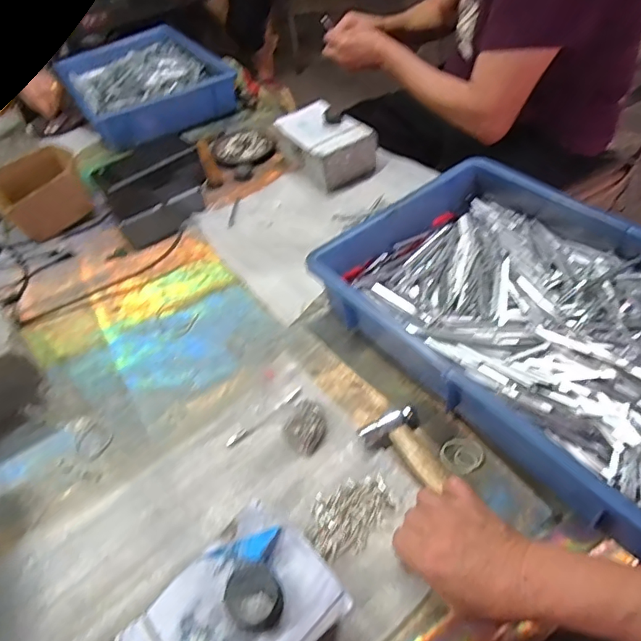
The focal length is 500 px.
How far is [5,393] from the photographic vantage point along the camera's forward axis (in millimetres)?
505

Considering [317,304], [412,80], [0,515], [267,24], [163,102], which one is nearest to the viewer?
[0,515]

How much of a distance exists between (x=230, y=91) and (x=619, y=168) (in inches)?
29.02

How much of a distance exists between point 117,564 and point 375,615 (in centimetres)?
21.3

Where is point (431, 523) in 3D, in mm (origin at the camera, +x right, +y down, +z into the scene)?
(83, 152, 371)

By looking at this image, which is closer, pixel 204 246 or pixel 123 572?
pixel 123 572

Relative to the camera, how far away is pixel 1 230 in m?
0.761

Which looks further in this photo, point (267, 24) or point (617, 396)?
point (267, 24)

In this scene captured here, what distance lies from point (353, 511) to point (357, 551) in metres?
0.033

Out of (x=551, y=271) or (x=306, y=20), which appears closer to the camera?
(x=551, y=271)

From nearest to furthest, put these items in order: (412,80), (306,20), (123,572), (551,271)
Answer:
(123,572) → (551,271) → (412,80) → (306,20)

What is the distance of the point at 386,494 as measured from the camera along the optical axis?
43.9cm

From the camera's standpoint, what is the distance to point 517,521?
411 mm

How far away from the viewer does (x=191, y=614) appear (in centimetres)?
35.0

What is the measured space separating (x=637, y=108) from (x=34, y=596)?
1943 millimetres

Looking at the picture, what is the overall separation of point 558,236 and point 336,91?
7.155 feet

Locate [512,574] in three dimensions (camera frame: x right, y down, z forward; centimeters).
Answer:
(12.6, 16.8, 32.7)

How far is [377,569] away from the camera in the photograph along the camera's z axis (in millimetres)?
400

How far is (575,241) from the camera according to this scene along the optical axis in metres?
0.575

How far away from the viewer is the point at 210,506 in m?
0.436

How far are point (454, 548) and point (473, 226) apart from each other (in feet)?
1.353

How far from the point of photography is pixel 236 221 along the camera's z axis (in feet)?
2.377

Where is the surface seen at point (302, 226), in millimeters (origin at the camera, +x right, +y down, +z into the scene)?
(-26, -133, 706)
